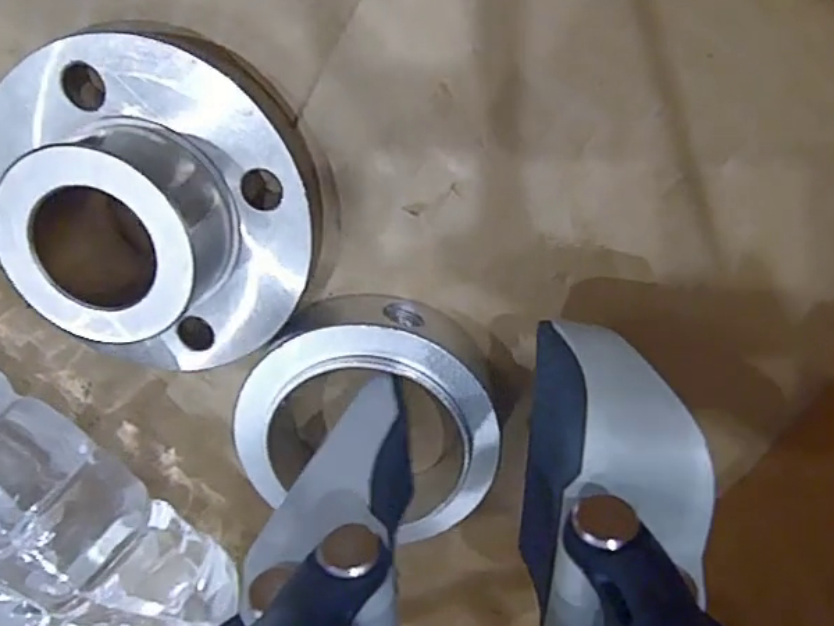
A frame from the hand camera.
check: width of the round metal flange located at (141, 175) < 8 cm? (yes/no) yes
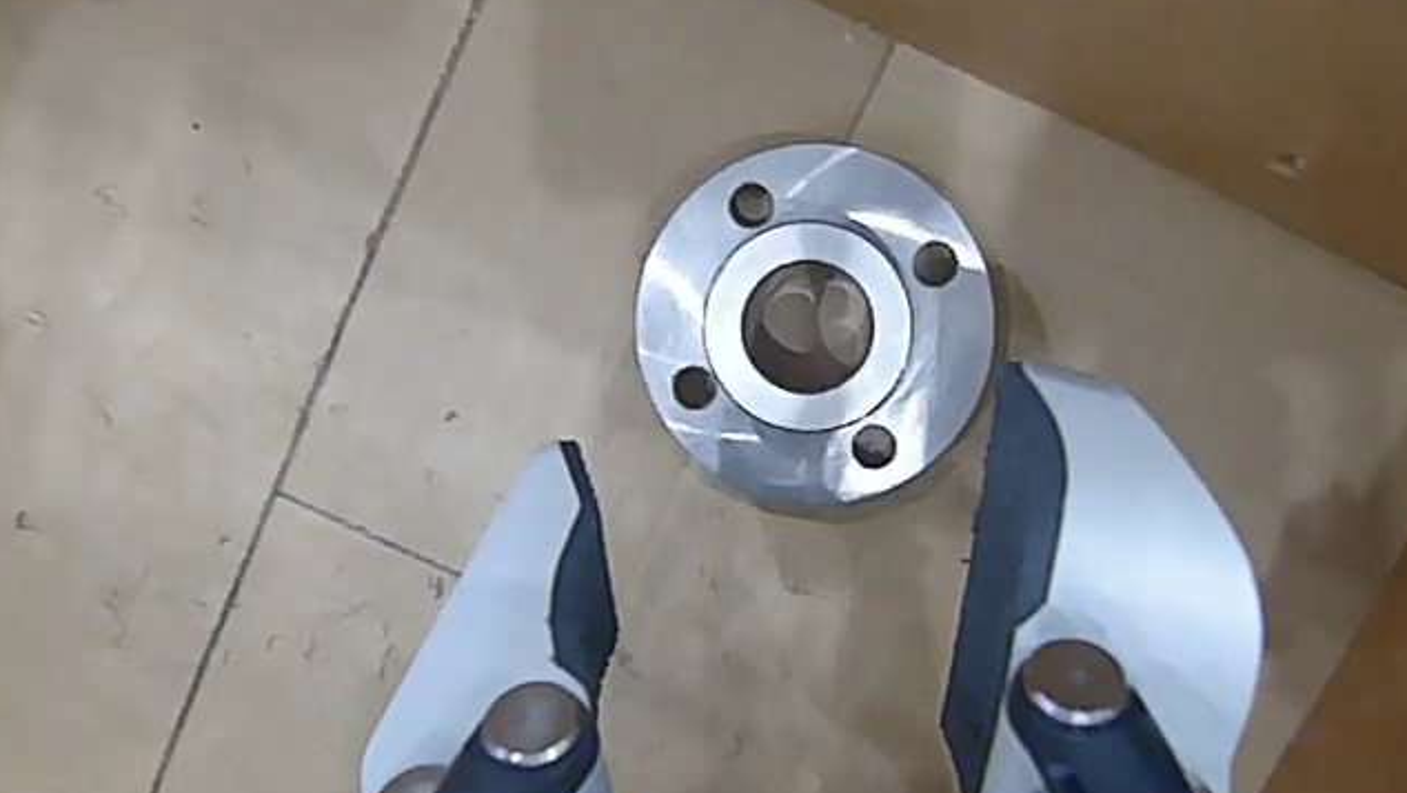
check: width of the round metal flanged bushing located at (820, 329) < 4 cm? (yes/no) no
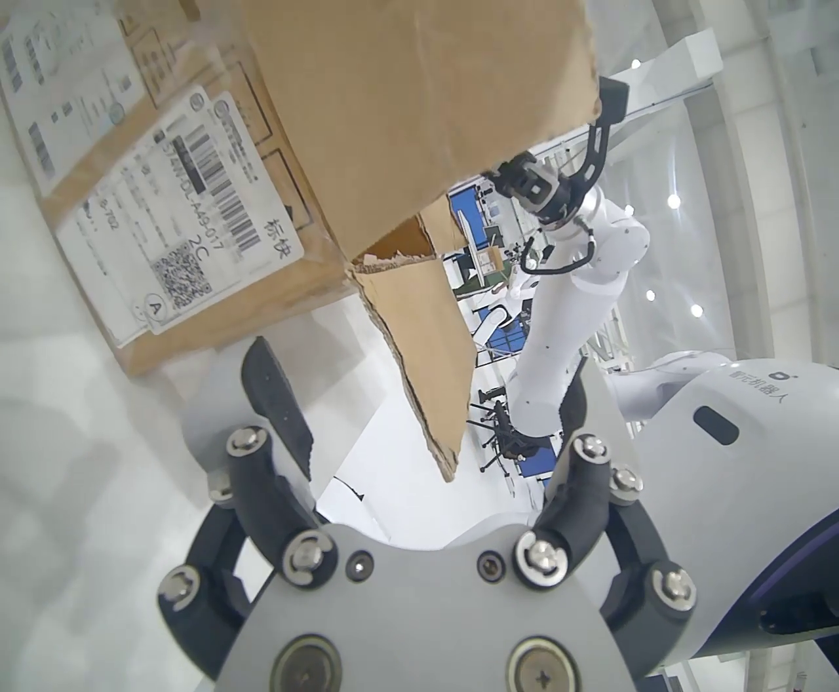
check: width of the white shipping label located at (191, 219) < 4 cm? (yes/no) no
